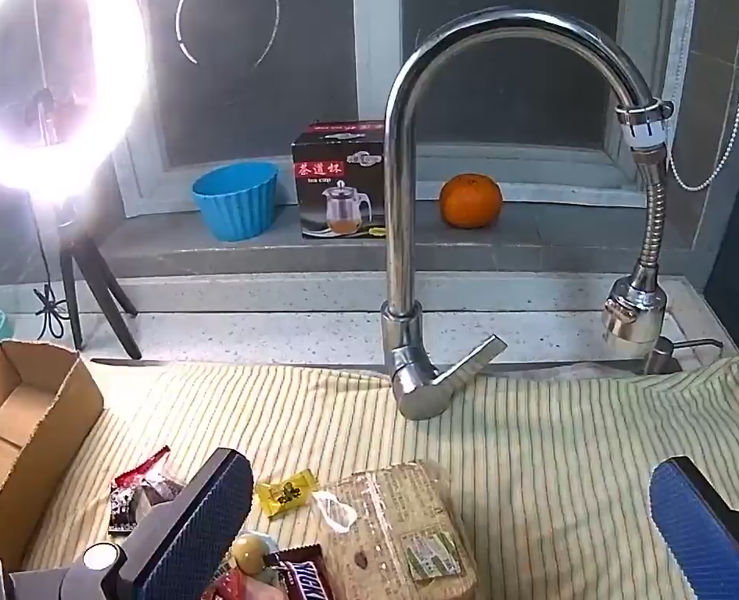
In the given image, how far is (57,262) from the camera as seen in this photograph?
610 millimetres

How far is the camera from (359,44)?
532 mm

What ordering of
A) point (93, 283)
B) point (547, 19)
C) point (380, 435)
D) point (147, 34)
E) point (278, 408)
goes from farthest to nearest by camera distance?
point (147, 34) → point (93, 283) → point (278, 408) → point (380, 435) → point (547, 19)

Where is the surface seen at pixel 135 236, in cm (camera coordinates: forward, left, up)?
(63.1, 33.9, 9.2)

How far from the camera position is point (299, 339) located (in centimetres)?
55.4

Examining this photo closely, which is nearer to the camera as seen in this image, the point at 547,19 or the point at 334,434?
the point at 547,19

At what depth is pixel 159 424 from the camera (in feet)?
1.36

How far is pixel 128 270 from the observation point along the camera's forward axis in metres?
0.60

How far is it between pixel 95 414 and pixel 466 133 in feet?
1.83

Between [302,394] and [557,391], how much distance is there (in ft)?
0.76

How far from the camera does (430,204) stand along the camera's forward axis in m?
0.62

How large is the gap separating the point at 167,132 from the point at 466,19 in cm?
51.8

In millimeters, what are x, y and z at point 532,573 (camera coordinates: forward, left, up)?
(273, -104, -185)

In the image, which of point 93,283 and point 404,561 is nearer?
point 404,561

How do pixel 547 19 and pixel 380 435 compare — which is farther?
pixel 380 435

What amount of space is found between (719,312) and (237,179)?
655 millimetres

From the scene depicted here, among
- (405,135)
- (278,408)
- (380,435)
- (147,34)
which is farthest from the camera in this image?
(147,34)

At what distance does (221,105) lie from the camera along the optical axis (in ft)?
1.98

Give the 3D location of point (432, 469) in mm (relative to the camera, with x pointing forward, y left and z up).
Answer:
(352, -46, -131)

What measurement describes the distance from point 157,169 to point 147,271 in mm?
164

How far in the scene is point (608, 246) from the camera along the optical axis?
520 millimetres

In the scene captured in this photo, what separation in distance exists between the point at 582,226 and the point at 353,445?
396 millimetres

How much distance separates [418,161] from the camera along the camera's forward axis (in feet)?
2.07
